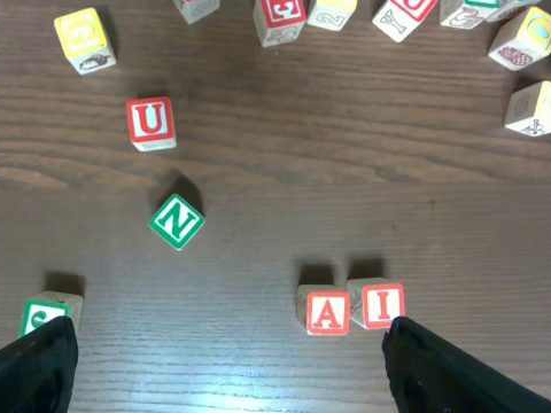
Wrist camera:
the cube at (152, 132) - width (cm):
3.2
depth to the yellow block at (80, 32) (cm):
25.6
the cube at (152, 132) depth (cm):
25.7
